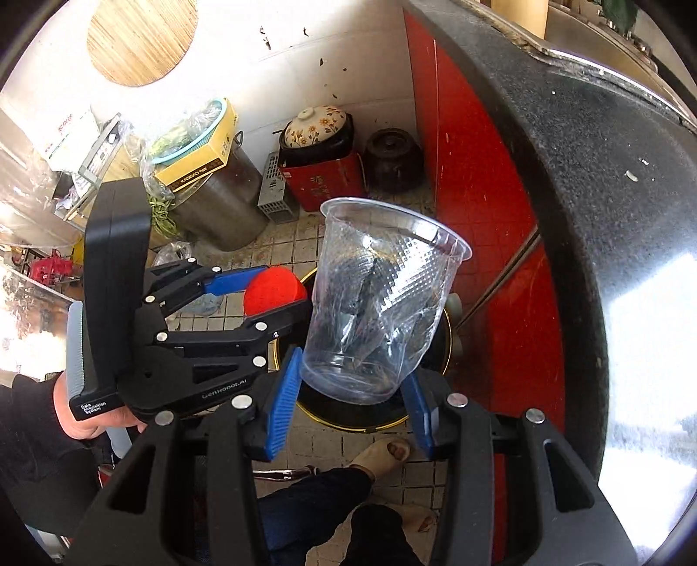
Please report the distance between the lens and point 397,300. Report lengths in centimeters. 9.3 cm
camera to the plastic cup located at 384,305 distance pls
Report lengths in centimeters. 9.4 cm
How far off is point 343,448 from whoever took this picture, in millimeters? 730 mm
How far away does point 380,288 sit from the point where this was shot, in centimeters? 9.3 cm
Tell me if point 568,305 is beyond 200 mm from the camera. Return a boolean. false
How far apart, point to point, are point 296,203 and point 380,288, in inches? 39.5 in
